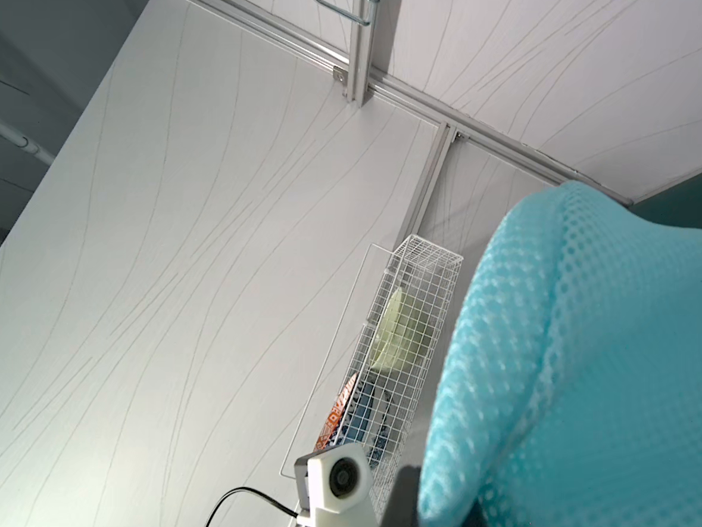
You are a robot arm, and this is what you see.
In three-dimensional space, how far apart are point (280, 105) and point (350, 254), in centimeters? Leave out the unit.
28.0
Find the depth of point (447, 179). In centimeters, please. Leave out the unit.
75.7
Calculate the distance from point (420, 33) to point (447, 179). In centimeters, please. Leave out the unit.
24.0
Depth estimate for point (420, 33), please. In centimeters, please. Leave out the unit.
64.7
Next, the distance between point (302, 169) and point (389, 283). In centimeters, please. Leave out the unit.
24.3
